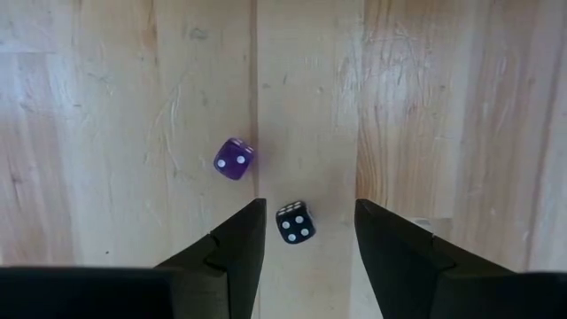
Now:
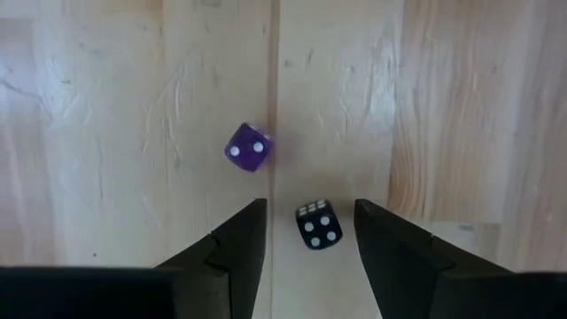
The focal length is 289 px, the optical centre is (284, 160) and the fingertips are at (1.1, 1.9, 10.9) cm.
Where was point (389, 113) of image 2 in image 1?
[353, 126]
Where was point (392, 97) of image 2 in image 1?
[356, 112]
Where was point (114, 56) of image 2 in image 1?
[117, 82]
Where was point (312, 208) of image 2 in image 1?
[289, 209]
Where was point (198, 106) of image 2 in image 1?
[190, 124]
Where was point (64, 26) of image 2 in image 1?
[73, 57]
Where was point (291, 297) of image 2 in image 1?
[272, 285]
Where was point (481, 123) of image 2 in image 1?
[432, 133]
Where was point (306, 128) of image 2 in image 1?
[283, 141]
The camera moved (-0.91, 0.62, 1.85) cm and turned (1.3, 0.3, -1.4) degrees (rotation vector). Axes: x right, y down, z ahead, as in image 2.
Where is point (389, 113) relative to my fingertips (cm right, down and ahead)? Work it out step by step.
Same point in image 1: (353, 126)
Lens distortion: small
Without the rotation = (353, 126) rotated by (-1.3, -0.3, 1.4) degrees = (352, 134)
Parallax in x = 352 − 389 = -37 px
Pixels from centre = 352 − 284 = 68 px
Depth = (focal length × move right − pixels from centre × move ahead) / parallax = (289 × (-0.91) − 68 × 1.85) / (-37) = (-262.99 − 125.8) / (-37) = -388.79 / (-37) = 10.5 cm
Right of the camera = (x − centre x) × depth / focal length = (389 − 284) × 10.5 / 289 = 3.8 cm
Down from the camera = (y − centre y) × depth / focal length = (113 − 160) × 10.5 / 289 = -1.7 cm
From the fingertips = (right, down, depth) − fingertips = (3.8, -1.7, 10.5) − (1.1, 1.9, 10.9) = (2.7, -3.6, -0.4) cm
Between the fingers? no
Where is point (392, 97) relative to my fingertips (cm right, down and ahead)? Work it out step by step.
Same point in image 1: (356, 112)
Lens distortion: small
Without the rotation = (356, 112) rotated by (-1.3, -0.3, 1.4) degrees = (355, 121)
Parallax in x = 355 − 392 = -37 px
Pixels from centre = 355 − 284 = 71 px
Depth = (focal length × move right − pixels from centre × move ahead) / parallax = (289 × (-0.91) − 71 × 1.85) / (-37) = (-262.99 − 131.35) / (-37) = -394.34 / (-37) = 10.7 cm
Right of the camera = (x − centre x) × depth / focal length = (392 − 284) × 10.7 / 289 = 4.0 cm
Down from the camera = (y − centre y) × depth / focal length = (97 − 160) × 10.7 / 289 = -2.3 cm
From the fingertips = (right, down, depth) − fingertips = (4.0, -2.3, 10.7) − (1.1, 1.9, 10.9) = (2.9, -4.2, -0.2) cm
Between the fingers? no
